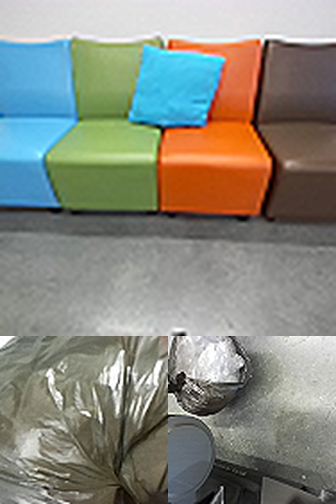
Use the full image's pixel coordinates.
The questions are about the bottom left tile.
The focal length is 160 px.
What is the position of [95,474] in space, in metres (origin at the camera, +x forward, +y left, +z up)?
(0.135, -0.010, -0.046)

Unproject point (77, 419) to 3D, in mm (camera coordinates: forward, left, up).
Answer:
(127, 5, 1)

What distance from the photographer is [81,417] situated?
0.127 m

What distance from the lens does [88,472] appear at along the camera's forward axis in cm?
13.5

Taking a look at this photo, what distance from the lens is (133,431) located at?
12.2cm

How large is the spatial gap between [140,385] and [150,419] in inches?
1.07

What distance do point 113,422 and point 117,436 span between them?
0.012 m

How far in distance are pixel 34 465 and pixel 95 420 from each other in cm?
6.2

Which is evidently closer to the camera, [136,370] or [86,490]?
[136,370]

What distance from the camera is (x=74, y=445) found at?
13.0 cm

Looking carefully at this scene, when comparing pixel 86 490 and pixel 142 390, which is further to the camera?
pixel 86 490

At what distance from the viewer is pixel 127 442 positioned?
0.125m

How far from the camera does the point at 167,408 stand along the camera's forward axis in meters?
0.116

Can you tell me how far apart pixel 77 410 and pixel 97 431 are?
0.023m

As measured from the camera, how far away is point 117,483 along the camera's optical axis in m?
0.135

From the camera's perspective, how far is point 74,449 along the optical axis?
0.430ft
